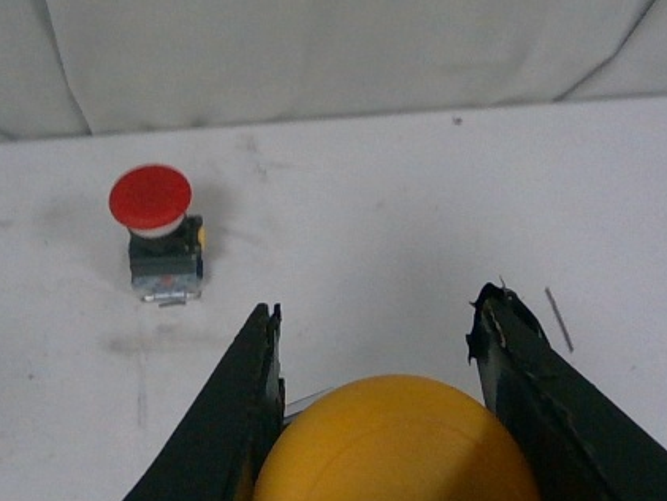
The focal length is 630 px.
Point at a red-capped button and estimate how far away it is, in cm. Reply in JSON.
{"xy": [151, 197], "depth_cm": 29.7}
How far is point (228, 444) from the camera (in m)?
0.068
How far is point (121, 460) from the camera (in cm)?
29.0
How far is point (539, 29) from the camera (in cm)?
37.8
